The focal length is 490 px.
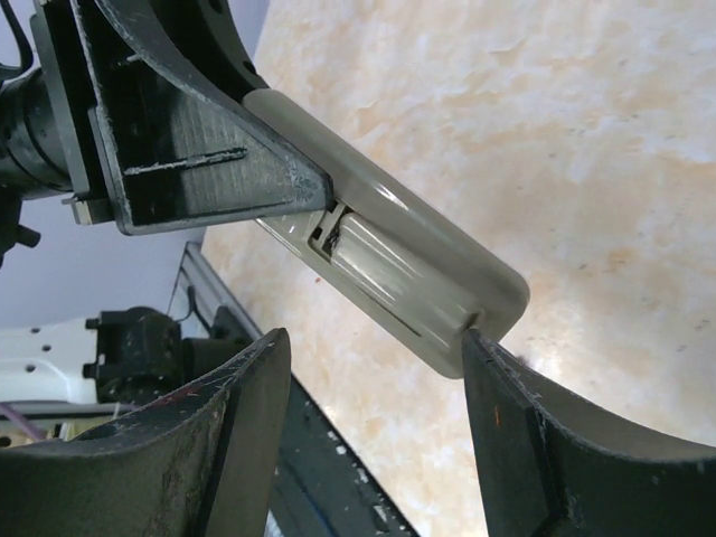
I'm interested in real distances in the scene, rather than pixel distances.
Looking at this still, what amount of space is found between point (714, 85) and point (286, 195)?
0.195m

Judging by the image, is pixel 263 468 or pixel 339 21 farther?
pixel 339 21

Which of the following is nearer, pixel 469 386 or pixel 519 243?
pixel 469 386

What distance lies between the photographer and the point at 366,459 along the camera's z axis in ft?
1.183

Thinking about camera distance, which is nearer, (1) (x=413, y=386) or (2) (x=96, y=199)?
(2) (x=96, y=199)

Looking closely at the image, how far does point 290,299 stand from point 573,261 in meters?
0.303

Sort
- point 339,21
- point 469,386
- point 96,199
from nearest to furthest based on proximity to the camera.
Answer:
point 469,386
point 96,199
point 339,21

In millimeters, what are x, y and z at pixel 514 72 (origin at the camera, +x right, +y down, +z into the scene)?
(99, -124, 299)

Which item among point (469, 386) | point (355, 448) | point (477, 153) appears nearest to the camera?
point (469, 386)

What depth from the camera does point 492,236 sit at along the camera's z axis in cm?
29.3

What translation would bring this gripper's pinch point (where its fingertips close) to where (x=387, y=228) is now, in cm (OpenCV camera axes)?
(0.4, -3.5, 1.8)

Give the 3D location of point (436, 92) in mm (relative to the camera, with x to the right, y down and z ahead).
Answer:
(59, -130, 355)

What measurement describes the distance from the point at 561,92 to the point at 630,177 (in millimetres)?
71

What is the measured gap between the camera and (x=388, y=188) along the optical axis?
16.7cm

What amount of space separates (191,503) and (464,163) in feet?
0.941

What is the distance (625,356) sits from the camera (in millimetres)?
219

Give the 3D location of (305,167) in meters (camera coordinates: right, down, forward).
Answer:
(-0.017, -0.034, 0.166)

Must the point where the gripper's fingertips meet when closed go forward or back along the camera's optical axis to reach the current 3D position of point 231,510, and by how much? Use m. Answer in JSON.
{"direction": "back", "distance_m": 0.057}

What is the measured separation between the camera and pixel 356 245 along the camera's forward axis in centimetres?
17.2

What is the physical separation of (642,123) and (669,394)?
0.425 ft

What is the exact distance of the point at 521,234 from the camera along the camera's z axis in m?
0.276

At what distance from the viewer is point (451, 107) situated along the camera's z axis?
0.340 m

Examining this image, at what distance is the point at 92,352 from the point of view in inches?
17.24

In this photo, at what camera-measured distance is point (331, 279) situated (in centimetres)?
18.3

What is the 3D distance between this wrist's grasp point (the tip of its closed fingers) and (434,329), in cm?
2.6

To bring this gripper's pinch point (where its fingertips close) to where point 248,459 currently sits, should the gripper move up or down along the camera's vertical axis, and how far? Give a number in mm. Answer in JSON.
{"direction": "down", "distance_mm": 19}

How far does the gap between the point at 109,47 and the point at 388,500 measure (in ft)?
1.010
